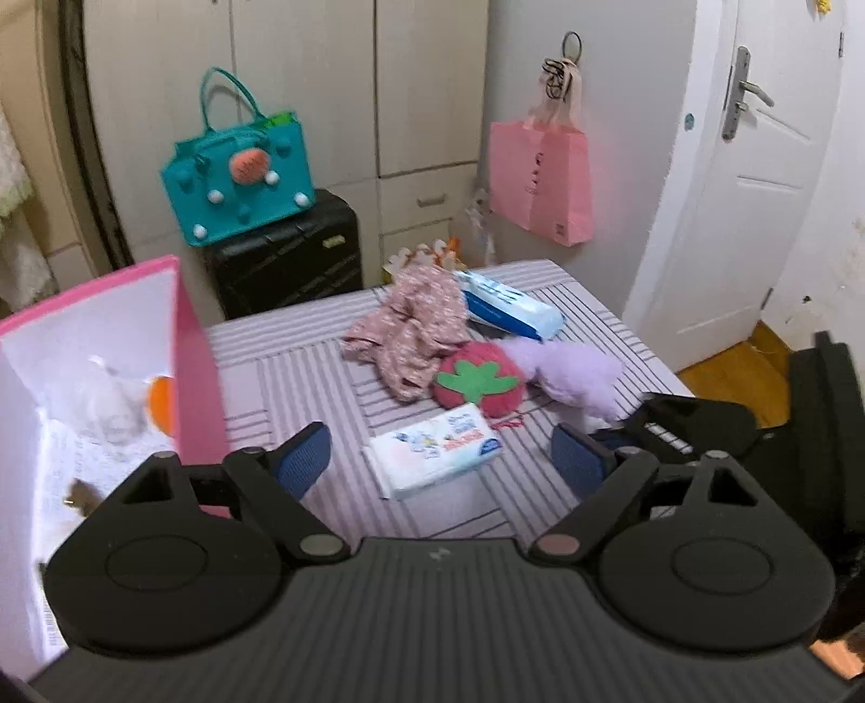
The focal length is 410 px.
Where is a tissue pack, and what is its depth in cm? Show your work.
Location: (435, 449)
Edge pixels: (372, 473), (489, 427)
Span in pixels = √((489 - 372)² + (473 - 427)²) = 126 px
Physical span ≈ 8.4 cm
Depth = focal length × physical span / span in pixels = 410 × 8.4 / 126 = 27.3 cm
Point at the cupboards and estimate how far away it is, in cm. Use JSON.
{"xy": [303, 81], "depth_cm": 79.3}
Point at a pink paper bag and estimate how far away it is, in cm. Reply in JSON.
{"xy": [540, 179], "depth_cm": 89.2}
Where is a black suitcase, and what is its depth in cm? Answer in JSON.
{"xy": [286, 254], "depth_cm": 81.6}
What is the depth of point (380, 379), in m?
0.325
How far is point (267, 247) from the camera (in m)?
0.780
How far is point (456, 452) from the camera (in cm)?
25.2
